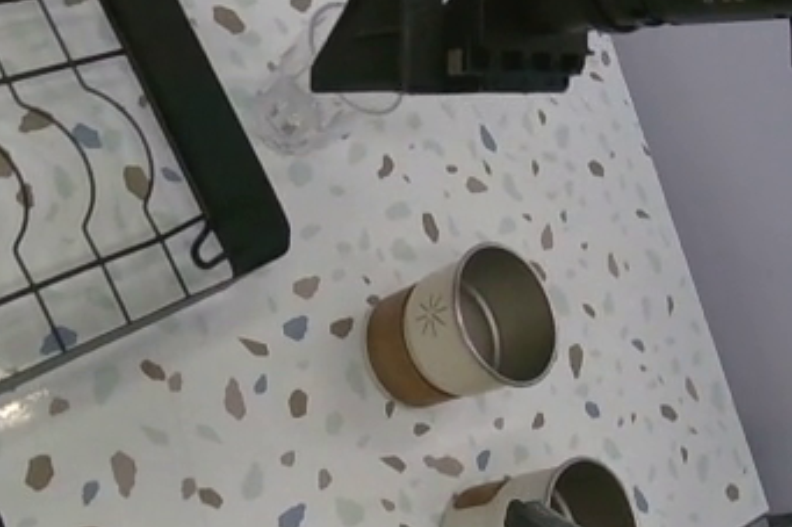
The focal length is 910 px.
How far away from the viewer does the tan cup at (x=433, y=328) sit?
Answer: 46.7 centimeters
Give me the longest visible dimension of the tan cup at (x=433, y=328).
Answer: 10.2 centimeters
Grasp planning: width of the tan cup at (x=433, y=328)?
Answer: 6.9 centimeters
